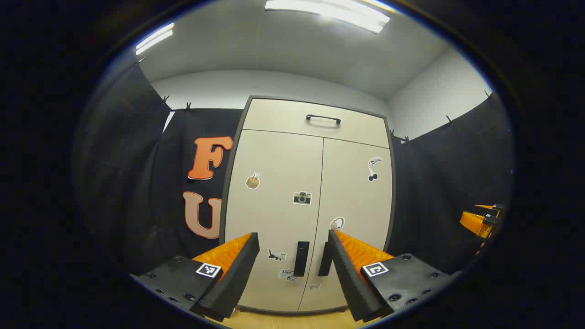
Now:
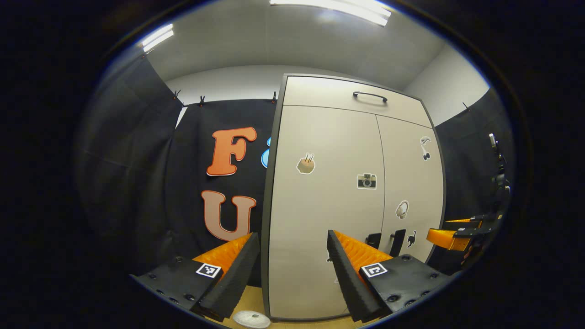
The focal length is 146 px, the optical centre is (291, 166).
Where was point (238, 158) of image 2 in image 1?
[215, 164]
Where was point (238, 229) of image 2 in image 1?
[213, 227]
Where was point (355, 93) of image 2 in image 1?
[308, 116]
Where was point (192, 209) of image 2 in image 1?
[175, 207]
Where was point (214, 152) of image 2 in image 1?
[195, 158]
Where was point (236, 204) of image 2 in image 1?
[211, 205]
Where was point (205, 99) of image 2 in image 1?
[191, 106]
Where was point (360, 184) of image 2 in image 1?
[295, 200]
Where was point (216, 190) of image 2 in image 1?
[195, 192]
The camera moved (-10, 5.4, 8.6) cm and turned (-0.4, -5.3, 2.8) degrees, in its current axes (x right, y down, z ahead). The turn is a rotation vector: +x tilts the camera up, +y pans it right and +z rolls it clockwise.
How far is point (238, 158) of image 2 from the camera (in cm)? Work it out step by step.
Same point in image 1: (215, 164)
Lens distortion: too large to triangulate
Estimated depth ≈ 74.6 cm
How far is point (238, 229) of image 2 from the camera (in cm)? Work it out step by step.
Same point in image 1: (213, 227)
Lens distortion: too large to triangulate
Estimated depth ≈ 66.3 cm
